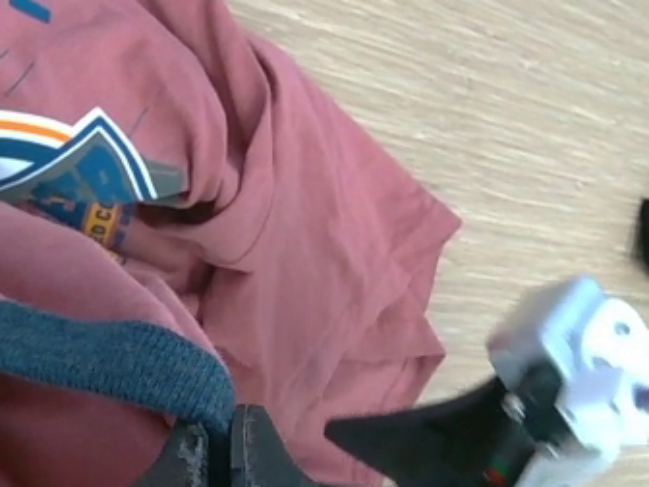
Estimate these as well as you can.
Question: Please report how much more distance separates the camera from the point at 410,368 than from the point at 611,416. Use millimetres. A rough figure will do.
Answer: 238 mm

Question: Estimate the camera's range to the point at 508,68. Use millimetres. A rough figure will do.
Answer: 513 mm

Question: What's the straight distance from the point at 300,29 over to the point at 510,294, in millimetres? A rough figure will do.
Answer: 232 mm

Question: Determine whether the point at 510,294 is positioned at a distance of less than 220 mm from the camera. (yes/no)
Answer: no

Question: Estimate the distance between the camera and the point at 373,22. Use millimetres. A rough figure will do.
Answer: 444 mm

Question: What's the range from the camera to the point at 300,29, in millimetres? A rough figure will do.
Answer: 414 mm

